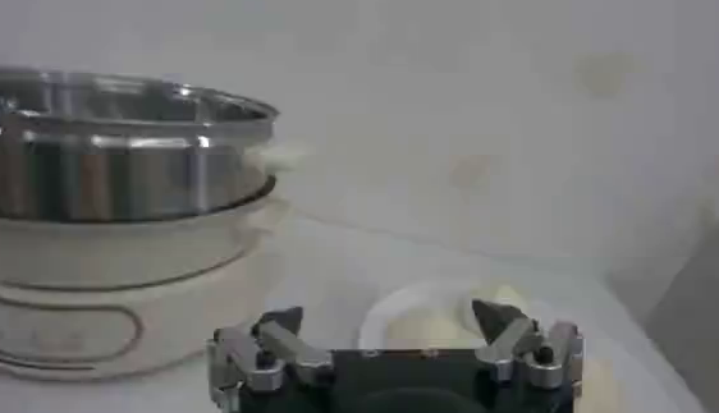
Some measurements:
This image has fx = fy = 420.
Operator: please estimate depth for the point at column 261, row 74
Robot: It's 70.0cm away.
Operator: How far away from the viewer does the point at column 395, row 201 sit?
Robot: Looks like 72.4cm.
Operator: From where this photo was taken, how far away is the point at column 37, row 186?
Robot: Depth: 27.4cm.
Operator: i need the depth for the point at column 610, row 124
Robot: About 63.7cm from the camera.
